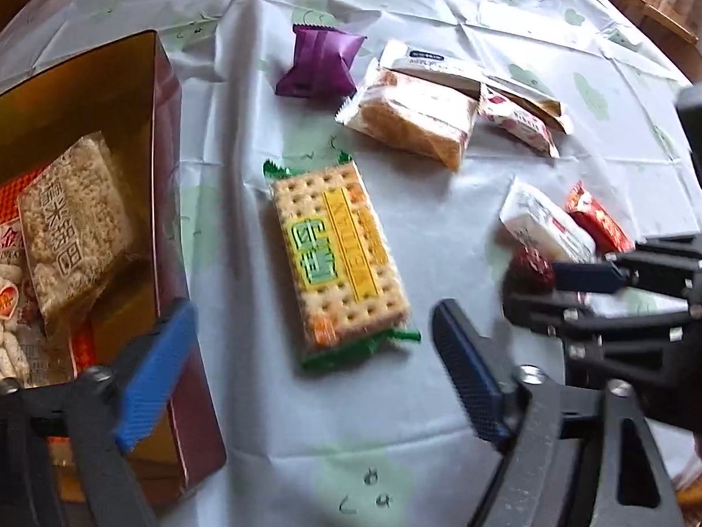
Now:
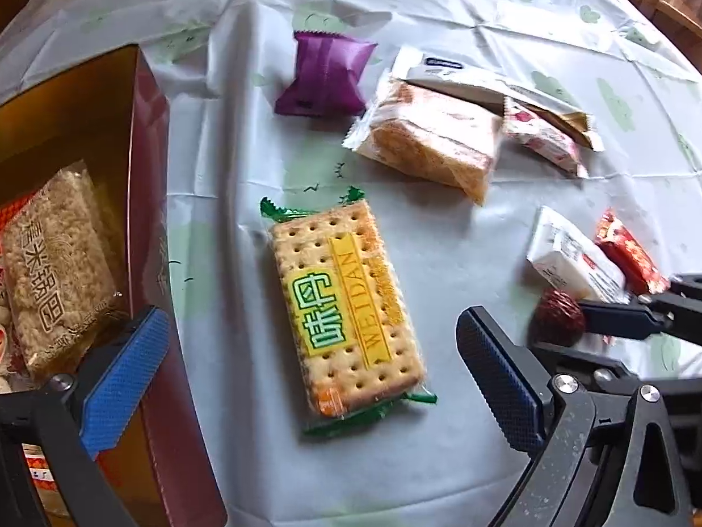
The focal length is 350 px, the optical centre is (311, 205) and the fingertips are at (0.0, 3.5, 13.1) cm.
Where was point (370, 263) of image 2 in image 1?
[358, 212]
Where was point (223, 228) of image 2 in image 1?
[229, 190]
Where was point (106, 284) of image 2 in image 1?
[124, 230]
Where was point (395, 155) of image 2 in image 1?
[380, 129]
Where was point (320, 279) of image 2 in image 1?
[315, 224]
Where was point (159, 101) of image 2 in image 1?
[172, 82]
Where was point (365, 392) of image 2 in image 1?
[356, 324]
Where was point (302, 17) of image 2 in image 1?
[300, 13]
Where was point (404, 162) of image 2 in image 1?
[389, 134]
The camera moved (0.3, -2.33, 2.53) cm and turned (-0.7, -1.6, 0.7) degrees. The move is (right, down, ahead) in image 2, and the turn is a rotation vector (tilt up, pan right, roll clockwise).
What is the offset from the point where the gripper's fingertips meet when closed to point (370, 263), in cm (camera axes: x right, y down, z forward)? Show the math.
In image 1: (358, 212)
Lens distortion: small
With the camera's turn undone = (358, 212) rotated by (0.7, 1.6, -0.7) degrees = (368, 207)
Disparity in y = 207 - 263 = -56 px
Pixels from centre = 207 - 205 = 2 px
Depth = (focal length * move down - pixels from centre * move ahead) / disparity = (350 * (-2.33) - 2 * 2.53) / (-56) = (-815.5 - 5.06) / (-56) = -820.56 / (-56) = 14.7 cm
Right of the camera = (x - centre x) * depth / focal length = (370 - 311) * 14.7 / 350 = 2.5 cm
Down from the camera = (y - centre y) * depth / focal length = (263 - 205) * 14.7 / 350 = 2.4 cm
Offset = (right, down, depth) - fingertips = (2.5, 2.4, 14.7) - (0.0, 3.5, 13.1) = (2.5, -1.1, 1.6) cm
Between the fingers? no
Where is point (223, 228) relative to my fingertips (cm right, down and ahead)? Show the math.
In image 1: (229, 190)
Lens distortion: small
With the camera's turn undone = (229, 190) rotated by (0.7, 1.6, -0.7) degrees = (239, 187)
Disparity in y = 187 - 228 = -41 px
Pixels from centre = 187 - 205 = -18 px
Depth = (focal length * move down - pixels from centre * move ahead) / disparity = (350 * (-2.33) - (-18) * 2.53) / (-41) = (-815.5 - (-45.54)) / (-41) = -769.96 / (-41) = 18.8 cm
Right of the camera = (x - centre x) * depth / focal length = (223 - 311) * 18.8 / 350 = -4.7 cm
Down from the camera = (y - centre y) * depth / focal length = (228 - 205) * 18.8 / 350 = 1.2 cm
Offset = (right, down, depth) - fingertips = (-4.7, 1.2, 18.8) - (0.0, 3.5, 13.1) = (-4.7, -2.3, 5.7) cm
Between the fingers? no
